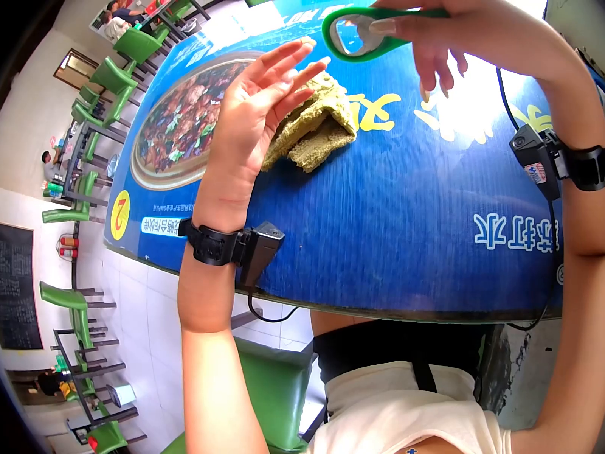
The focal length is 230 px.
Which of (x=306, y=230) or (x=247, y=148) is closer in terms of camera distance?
(x=247, y=148)

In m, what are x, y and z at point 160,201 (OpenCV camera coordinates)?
(-0.271, -0.050, 0.383)

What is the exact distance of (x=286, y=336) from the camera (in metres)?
1.071

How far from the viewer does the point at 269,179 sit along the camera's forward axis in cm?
29.1

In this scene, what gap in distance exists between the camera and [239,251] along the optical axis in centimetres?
24.0

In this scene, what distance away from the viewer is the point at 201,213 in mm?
208

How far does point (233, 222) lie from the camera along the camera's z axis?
8.75 inches

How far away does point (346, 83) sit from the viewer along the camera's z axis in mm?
289

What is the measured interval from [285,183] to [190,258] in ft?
0.472

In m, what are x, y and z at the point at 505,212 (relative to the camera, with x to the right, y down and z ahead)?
(0.232, -0.019, 0.193)

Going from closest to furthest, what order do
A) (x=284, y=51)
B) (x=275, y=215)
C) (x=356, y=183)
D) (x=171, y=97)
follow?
(x=284, y=51), (x=356, y=183), (x=275, y=215), (x=171, y=97)

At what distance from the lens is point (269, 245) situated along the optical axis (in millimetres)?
234

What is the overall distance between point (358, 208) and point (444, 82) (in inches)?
6.46

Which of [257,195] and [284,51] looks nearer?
[284,51]

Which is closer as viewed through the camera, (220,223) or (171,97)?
(220,223)

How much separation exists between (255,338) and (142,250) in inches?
38.10

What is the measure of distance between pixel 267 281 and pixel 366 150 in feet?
0.652

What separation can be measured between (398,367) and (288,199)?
1.094ft

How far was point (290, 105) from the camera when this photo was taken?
7.92 inches

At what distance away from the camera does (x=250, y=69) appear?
0.174 metres

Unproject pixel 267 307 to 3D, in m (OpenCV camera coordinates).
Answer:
(-0.191, 0.422, 1.180)

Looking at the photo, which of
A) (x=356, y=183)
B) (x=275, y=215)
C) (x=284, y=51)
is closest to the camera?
(x=284, y=51)

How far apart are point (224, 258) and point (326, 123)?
0.627 feet
